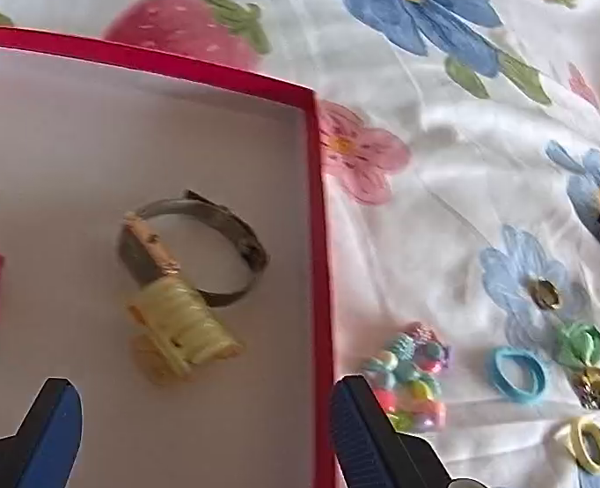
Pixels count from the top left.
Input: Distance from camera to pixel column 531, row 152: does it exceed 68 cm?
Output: No
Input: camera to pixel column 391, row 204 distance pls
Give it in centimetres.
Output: 32.5 cm
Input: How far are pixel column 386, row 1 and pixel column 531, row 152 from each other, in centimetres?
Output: 19.8 cm
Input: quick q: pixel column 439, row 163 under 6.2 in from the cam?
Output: No
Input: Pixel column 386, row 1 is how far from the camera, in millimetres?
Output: 489 mm
